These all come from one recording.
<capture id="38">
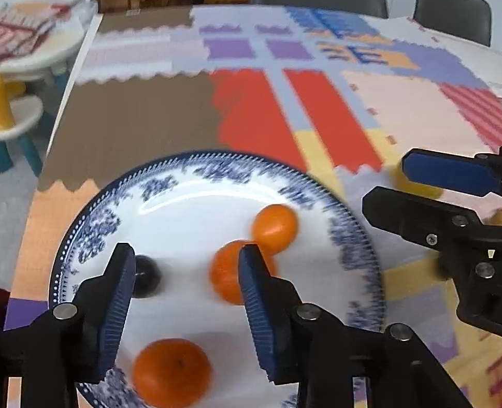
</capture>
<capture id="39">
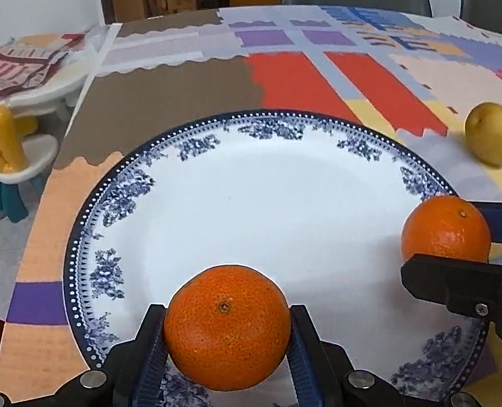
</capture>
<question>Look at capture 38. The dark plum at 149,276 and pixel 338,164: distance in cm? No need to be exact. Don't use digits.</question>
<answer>nineteen centimetres</answer>
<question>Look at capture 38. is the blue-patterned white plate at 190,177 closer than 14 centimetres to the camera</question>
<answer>no</answer>
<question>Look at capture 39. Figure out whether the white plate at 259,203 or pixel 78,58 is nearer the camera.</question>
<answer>the white plate at 259,203</answer>
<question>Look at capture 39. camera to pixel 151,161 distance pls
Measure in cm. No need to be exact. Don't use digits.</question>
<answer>twenty-one centimetres</answer>
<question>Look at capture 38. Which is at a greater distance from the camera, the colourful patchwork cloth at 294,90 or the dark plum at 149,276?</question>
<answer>the colourful patchwork cloth</answer>
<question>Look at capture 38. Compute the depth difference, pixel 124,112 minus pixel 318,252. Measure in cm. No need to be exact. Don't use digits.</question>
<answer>seven centimetres</answer>
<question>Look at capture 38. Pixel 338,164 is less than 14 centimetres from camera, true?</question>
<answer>no</answer>
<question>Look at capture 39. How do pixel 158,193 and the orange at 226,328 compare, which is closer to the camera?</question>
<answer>the orange at 226,328</answer>
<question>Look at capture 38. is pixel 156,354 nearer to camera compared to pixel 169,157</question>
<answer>yes</answer>
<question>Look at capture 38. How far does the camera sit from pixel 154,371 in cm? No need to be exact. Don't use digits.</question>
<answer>thirteen centimetres</answer>
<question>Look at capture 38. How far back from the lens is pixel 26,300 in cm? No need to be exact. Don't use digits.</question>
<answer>sixteen centimetres</answer>
